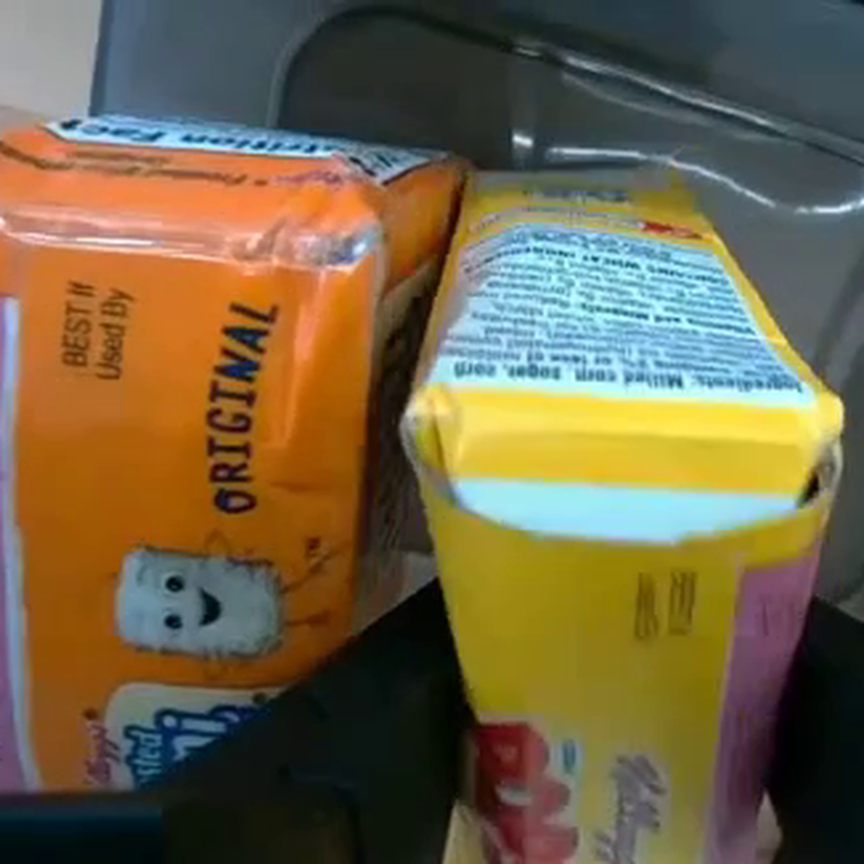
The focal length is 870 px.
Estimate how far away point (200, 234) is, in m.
0.073
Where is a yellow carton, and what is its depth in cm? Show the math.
Pixel: (624, 428)
Edge pixels: (441, 561), (814, 561)
Span in the image = 814 - 441 = 373 px
Real span ~ 3.2 cm
Distance from the camera = focal length * real span / span in the image = 870 * 3.2 / 373 = 7.5 cm
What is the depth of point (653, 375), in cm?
7.3
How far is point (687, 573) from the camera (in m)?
0.071
